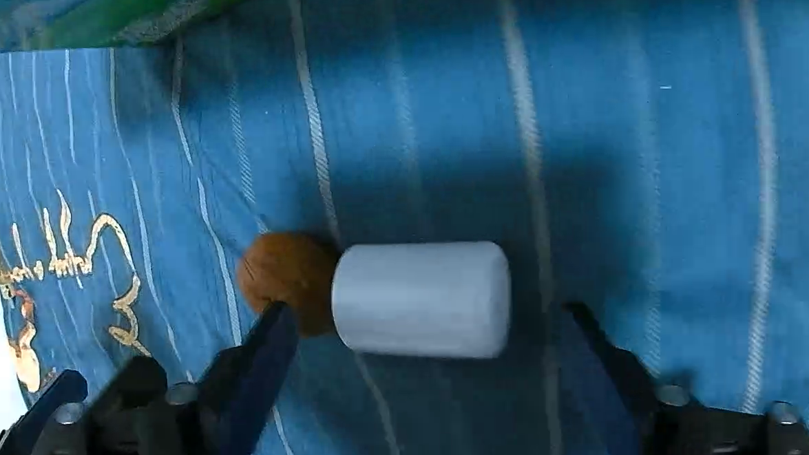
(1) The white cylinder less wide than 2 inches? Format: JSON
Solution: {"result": true}
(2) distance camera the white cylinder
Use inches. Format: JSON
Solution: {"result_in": 4.1}
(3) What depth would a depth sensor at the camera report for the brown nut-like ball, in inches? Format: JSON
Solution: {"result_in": 4.8}
